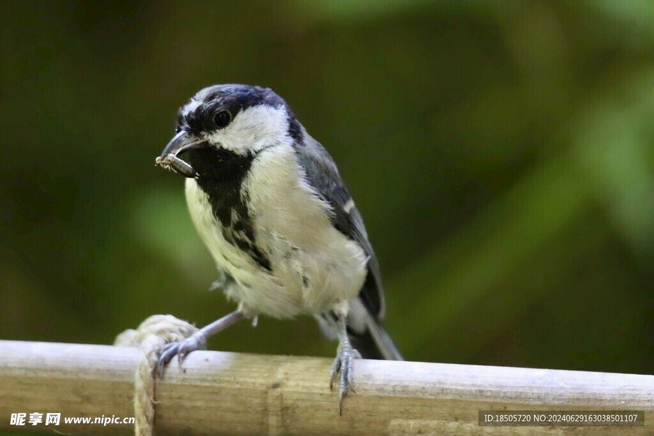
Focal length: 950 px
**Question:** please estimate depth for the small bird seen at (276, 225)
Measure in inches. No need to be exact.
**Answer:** ~10 inches

